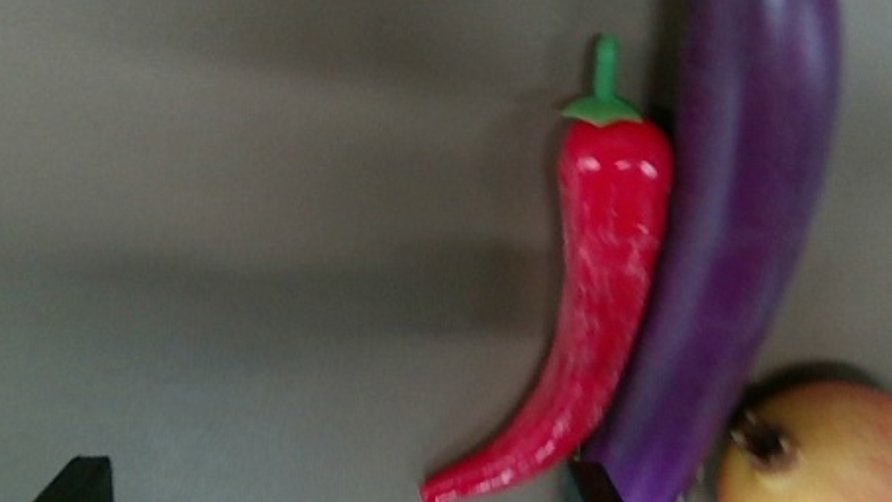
Q1. alignment move for the red chili pepper at pixel column 614, row 169 (inches)?
A1. 2.8 in to the right, then 2.5 in up

Q2. To aim at the purple eggplant at pixel column 759, row 77, where should the TCP go, across and up or down (inches)?
A2. 3.9 in to the right, then 3.4 in up

Q3. How far does the apple at pixel column 849, row 499 sit to either side of the jaws (inches)?
A3. 5.6 in to the right

Q4. The apple at pixel column 849, row 499 is how far from the camera (inches)?
A4. around 8.5 in

Q5. I'm the arm. In my wrist camera, how far is the apple at pixel column 849, row 499 above or below where I'm pointing (inches)?
A5. 1.2 in down

Q6. What is the projected distance from the fingertips to the red chili pepper at pixel column 614, row 169 along the approach direction (inches)?
A6. around 1.7 in

